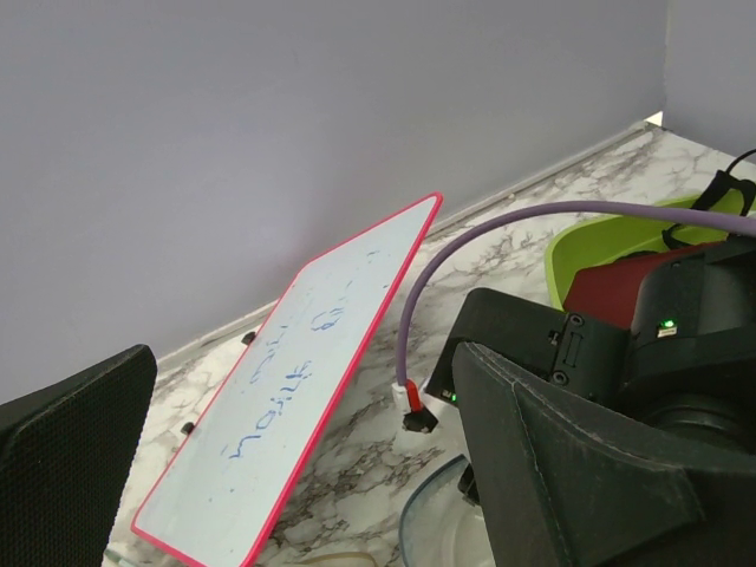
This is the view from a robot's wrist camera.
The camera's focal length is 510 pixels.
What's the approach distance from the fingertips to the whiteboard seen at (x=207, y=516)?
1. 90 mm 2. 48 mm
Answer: 2
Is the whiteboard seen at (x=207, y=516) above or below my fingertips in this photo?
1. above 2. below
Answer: 2
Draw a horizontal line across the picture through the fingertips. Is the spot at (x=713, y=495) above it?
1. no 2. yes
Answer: 1
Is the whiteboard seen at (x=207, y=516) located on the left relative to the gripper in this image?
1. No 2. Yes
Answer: 2
